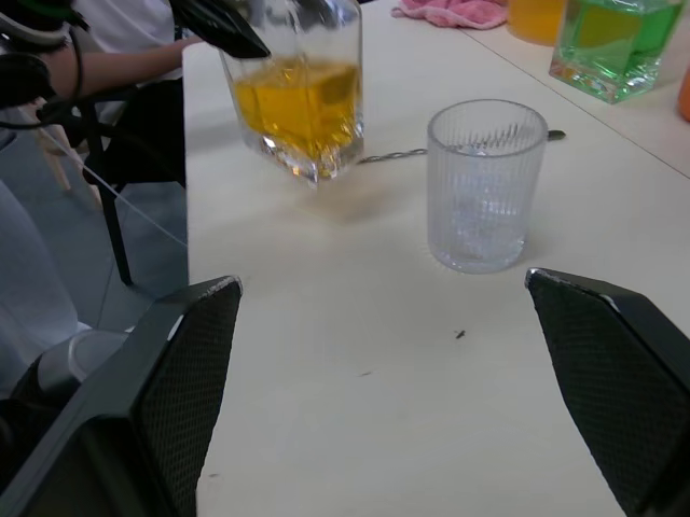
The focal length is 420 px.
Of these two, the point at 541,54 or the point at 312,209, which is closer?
the point at 312,209

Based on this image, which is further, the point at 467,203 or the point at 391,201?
the point at 391,201

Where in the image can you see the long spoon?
(399, 154)

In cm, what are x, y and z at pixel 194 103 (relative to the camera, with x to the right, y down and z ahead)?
(-19.1, -19.4, 53.2)

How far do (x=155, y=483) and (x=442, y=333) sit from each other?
0.724 feet

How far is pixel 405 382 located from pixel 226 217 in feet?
0.701

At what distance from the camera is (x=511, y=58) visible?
1.683ft

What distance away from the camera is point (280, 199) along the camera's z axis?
0.374m

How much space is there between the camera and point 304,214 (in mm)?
357

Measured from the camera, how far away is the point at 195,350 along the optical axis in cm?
7.4

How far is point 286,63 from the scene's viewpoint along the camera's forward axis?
10.66 inches

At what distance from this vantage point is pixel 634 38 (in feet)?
1.238

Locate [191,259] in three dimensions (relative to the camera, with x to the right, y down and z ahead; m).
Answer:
(-0.121, 0.002, 0.333)

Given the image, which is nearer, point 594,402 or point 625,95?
point 594,402

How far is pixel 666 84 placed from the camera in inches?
17.05

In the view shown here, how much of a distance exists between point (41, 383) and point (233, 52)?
1.211ft

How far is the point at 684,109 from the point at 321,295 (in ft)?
1.222

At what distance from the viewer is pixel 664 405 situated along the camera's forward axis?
0.062 metres
